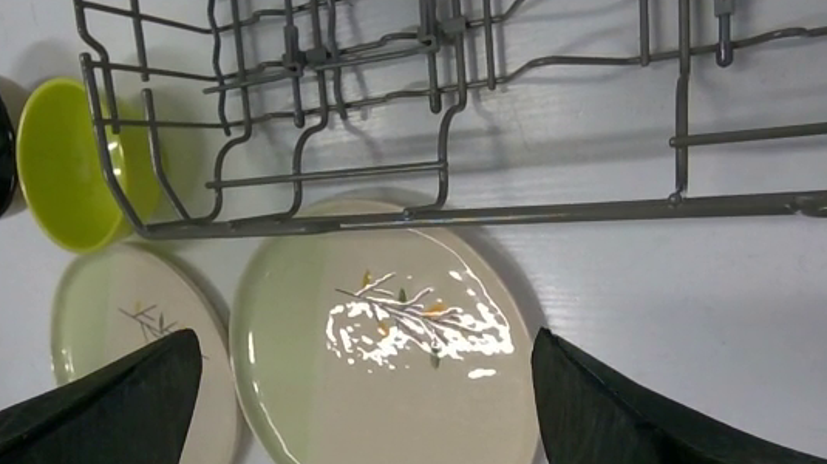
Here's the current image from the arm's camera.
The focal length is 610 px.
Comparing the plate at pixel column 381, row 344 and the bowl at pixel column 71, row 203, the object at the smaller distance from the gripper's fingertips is the plate.
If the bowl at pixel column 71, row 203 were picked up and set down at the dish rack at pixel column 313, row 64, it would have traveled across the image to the right.
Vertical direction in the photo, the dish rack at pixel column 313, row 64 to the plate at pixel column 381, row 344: down.
